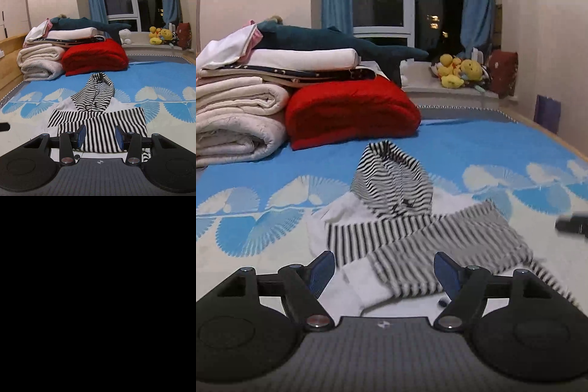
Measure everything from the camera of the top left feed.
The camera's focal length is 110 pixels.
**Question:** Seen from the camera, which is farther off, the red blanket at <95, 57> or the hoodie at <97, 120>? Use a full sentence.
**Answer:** Of the red blanket at <95, 57> and the hoodie at <97, 120>, the one sitting further away is the red blanket.

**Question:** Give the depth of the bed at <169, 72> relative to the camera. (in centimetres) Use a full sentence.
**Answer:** Measured from the camera, the bed at <169, 72> is 77.0 cm away.

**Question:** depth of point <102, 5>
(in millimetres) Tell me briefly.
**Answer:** Point <102, 5> is at a depth of 1453 mm.

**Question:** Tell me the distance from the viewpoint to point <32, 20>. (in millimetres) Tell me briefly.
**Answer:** Point <32, 20> appears at a camera distance of 1186 mm.

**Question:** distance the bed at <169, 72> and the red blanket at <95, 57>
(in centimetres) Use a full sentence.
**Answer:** A straight line from the bed at <169, 72> to the red blanket at <95, 57> would be 61.6 cm long.

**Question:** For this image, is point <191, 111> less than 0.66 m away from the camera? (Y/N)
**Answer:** Y

